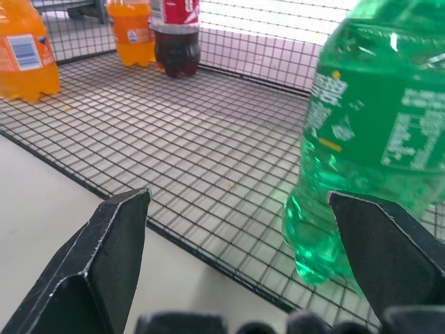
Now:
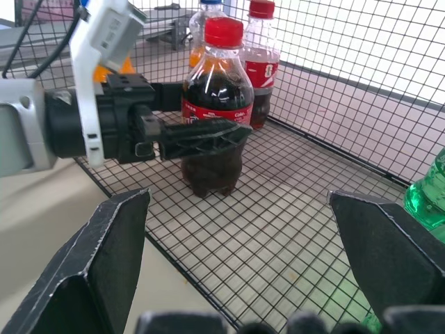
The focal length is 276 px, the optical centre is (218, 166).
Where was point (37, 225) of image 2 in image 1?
out of view
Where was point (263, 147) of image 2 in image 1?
[197, 88]
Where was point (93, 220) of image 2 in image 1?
on the gripper
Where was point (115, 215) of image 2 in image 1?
on the gripper
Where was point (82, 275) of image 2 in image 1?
on the gripper
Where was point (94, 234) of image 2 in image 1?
on the gripper
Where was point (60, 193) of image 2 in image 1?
out of view
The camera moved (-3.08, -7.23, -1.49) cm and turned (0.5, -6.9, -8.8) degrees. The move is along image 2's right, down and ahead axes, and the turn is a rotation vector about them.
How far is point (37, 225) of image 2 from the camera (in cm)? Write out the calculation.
Same point in image 1: out of view, so can't triangulate
Estimated depth ≈ 23.9 cm
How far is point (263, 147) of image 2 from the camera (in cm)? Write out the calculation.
Same point in image 1: (197, 88)
Lens distortion: small
Corrected for the turn = (197, 88) rotated by (-0.5, 6.9, 8.8) degrees = (242, 91)
Disparity in y = 91 − 147 = -56 px
Pixels from centre = 91 − 166 = -75 px
Depth = (focal length × move down − pixels from centre × move ahead) / disparity = (276 × (-7.23) − (-75) × (-1.49)) / (-56) = (-1995.48 − 111.75) / (-56) = -2107.23 / (-56) = 37.6 cm
